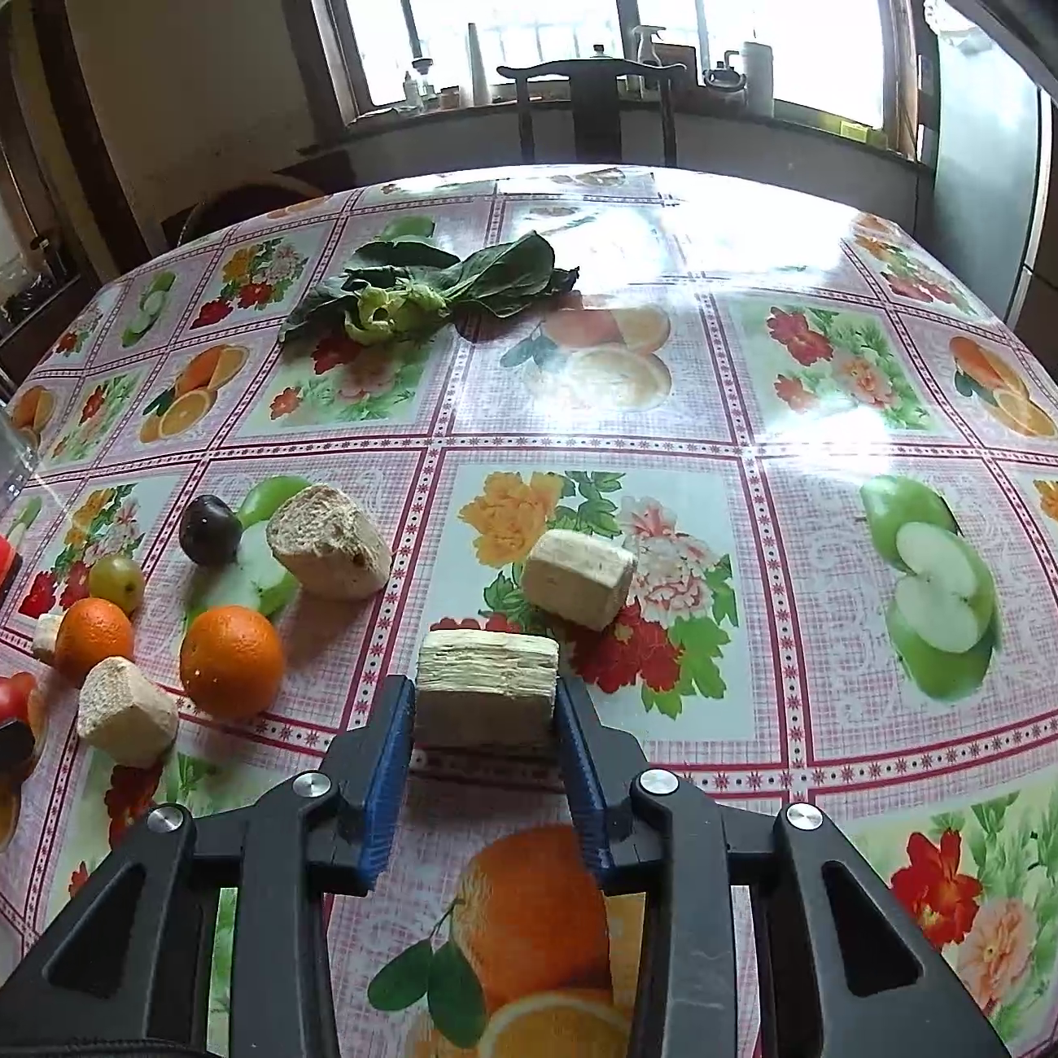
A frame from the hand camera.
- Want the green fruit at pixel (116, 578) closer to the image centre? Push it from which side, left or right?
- Left.
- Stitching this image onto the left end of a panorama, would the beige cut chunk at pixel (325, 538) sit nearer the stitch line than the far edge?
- No.
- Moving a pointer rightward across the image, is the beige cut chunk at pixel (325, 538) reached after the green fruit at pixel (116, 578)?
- Yes.
